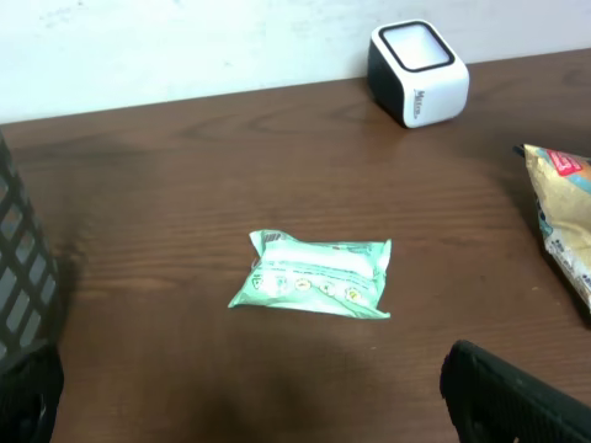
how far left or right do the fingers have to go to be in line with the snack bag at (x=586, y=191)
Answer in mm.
262 millimeters to the right, approximately.
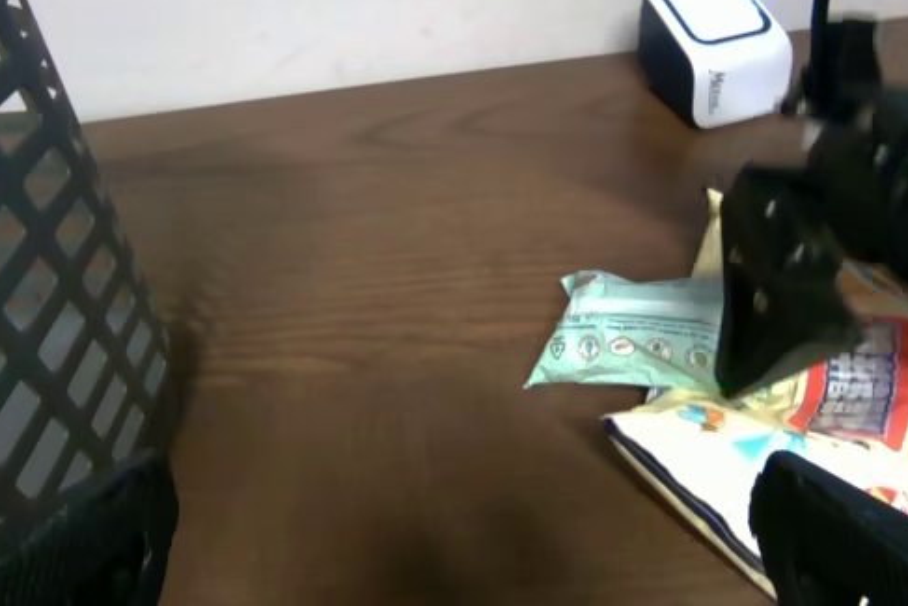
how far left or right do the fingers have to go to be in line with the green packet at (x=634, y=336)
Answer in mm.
85 millimeters to the right, approximately.
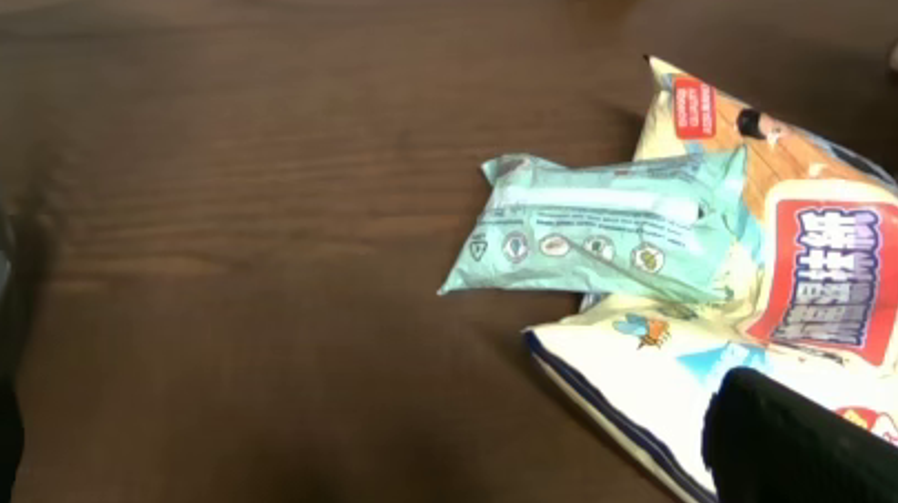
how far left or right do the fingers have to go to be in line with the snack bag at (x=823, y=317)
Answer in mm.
169 millimeters to the right, approximately.
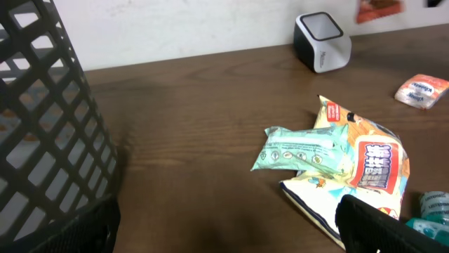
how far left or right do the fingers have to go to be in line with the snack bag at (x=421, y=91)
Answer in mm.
320 millimeters to the right, approximately.
